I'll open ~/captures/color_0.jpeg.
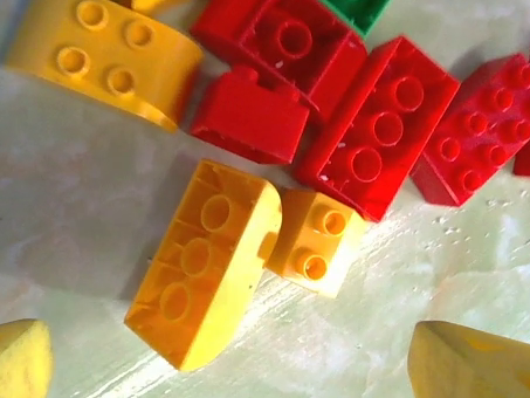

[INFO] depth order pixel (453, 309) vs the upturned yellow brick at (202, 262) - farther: Pixel (453, 309).
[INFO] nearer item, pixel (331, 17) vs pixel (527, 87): Pixel (331, 17).
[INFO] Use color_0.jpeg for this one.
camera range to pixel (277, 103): 149 millimetres.
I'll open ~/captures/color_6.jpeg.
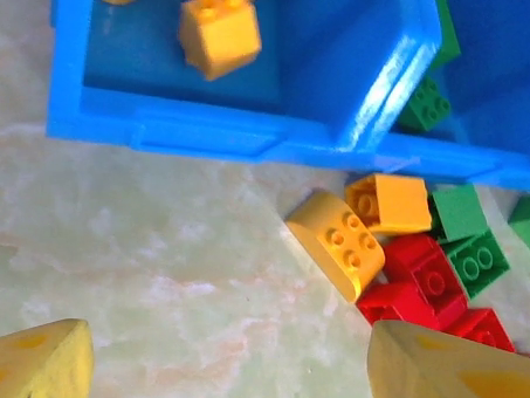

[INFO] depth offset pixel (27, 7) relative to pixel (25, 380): 175 millimetres.
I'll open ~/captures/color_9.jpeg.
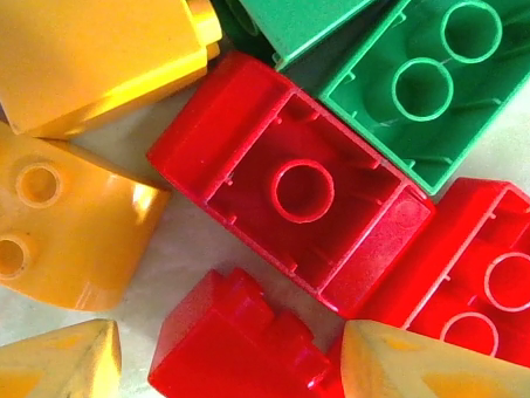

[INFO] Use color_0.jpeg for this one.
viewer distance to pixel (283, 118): 150 millimetres.
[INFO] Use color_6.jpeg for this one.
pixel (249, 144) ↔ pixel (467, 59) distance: 220 millimetres.
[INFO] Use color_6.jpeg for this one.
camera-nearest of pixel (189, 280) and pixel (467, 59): Pixel (189, 280).
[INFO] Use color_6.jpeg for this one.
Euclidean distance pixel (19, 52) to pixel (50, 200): 84 millimetres.
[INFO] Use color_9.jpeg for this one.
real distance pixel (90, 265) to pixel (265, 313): 39 millimetres.
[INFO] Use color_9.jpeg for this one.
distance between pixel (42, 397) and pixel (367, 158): 71 millimetres.
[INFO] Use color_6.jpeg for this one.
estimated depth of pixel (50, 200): 225 millimetres.
